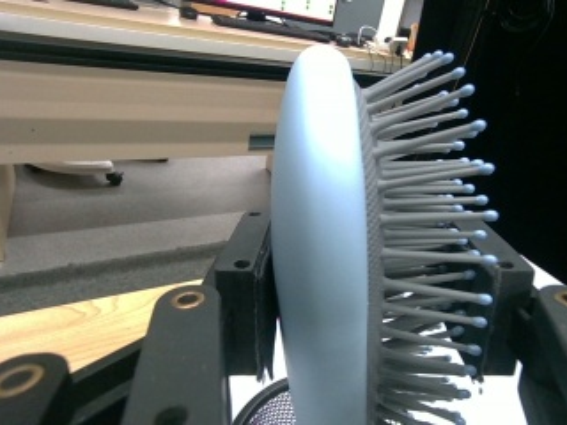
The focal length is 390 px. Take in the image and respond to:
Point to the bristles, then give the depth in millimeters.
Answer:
(426,220), 84 millimeters

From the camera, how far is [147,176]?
1.869 meters

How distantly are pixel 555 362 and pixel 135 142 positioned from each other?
52.47 inches

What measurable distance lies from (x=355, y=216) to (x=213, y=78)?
1.275 m

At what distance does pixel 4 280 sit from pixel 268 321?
4.537 ft

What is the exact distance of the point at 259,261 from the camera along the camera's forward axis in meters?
0.082

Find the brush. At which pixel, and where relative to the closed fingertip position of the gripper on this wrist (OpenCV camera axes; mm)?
(323,220), offset (-13, -6, -46)

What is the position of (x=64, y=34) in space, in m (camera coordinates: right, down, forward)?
(-0.531, -0.435, 0.984)

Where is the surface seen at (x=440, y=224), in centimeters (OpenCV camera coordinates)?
(3.6, 0.3, 8.6)

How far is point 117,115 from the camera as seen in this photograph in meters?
1.196

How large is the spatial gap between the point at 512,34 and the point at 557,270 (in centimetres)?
76.8

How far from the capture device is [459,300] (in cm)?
7.6

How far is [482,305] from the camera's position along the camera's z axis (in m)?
0.075

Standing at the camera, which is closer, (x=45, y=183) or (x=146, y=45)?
(x=146, y=45)

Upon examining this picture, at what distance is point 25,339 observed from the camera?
0.321 m

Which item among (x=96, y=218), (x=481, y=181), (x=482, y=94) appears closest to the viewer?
(x=482, y=94)

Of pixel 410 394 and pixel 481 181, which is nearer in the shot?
pixel 410 394

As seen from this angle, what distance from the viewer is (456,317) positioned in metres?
0.076

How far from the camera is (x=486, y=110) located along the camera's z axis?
1.263m
